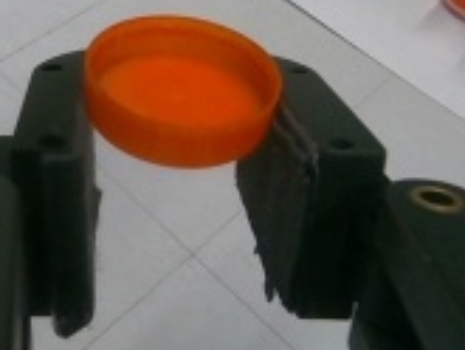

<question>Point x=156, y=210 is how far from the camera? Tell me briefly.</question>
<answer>That's 17.4 centimetres.</answer>
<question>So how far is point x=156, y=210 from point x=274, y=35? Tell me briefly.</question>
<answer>That's roughly 8.4 centimetres.</answer>
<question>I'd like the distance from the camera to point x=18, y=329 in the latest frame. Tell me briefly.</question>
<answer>It's 5.9 centimetres away.</answer>
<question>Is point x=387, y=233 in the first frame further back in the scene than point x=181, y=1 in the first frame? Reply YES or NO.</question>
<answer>NO</answer>
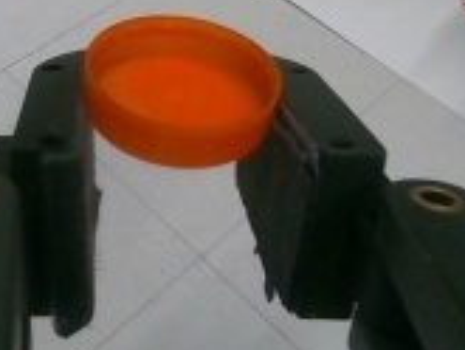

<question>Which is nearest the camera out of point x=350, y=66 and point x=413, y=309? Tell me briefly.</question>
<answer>Point x=413, y=309, it seems.</answer>
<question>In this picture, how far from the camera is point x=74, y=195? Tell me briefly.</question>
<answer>Point x=74, y=195 sits about 7.6 centimetres away.</answer>
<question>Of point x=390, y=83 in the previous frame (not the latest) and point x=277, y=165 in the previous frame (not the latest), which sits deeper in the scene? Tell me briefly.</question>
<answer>I think point x=390, y=83 in the previous frame (not the latest).</answer>
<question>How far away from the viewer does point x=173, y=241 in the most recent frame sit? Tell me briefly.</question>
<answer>The camera is 17.1 centimetres from point x=173, y=241 in the most recent frame.</answer>
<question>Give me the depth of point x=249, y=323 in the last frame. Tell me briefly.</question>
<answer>Depth: 16.2 centimetres.</answer>
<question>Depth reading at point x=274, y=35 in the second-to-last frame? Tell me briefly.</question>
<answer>22.1 centimetres from the camera.</answer>
